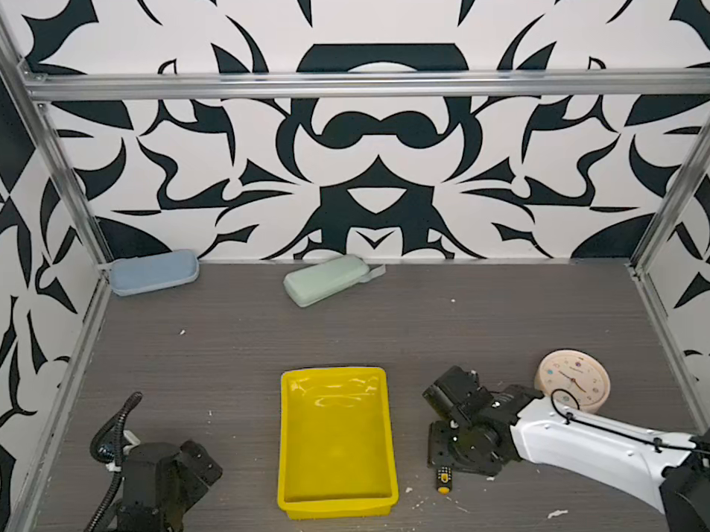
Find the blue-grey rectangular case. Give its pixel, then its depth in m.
(139, 274), 1.190 m
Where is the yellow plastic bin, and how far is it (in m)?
(336, 460), 0.938 m
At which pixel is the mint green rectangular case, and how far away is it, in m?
(306, 287), 1.164 m
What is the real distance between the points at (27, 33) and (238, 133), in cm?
35.7
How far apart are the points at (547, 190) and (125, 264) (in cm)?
89.4
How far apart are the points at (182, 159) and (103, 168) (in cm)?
16.2
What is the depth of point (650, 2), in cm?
86.8
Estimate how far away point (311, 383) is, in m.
1.027
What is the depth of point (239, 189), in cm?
114.7
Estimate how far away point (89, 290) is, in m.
1.245
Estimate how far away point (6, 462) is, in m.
0.931
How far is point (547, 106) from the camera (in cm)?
101.7
